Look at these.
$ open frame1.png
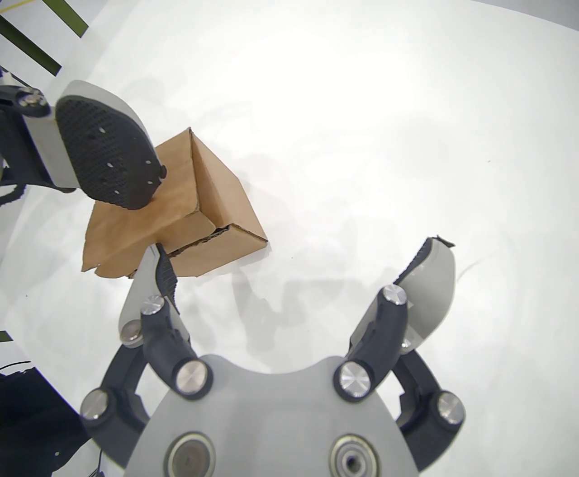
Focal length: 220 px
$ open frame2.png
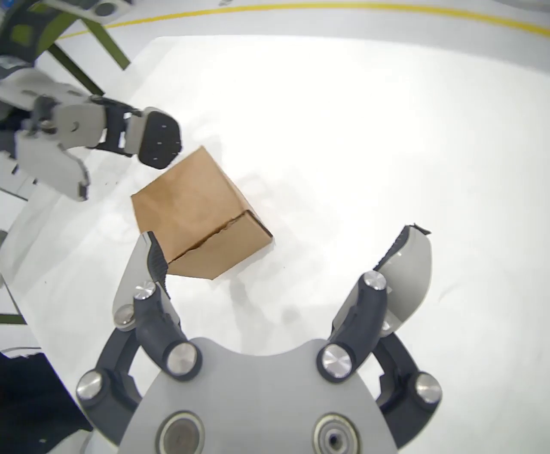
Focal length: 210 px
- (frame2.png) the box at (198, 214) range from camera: 15.5 centimetres
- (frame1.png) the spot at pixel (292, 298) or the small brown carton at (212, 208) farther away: The spot at pixel (292, 298)
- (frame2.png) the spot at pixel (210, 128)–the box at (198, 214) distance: 19.5 centimetres
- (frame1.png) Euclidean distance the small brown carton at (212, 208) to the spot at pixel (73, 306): 26.4 centimetres
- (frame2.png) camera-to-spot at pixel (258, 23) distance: 166.1 centimetres
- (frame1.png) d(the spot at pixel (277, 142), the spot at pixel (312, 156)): 4.0 centimetres
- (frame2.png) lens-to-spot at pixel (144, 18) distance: 241.0 centimetres
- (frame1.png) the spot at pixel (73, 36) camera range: 35.0 centimetres
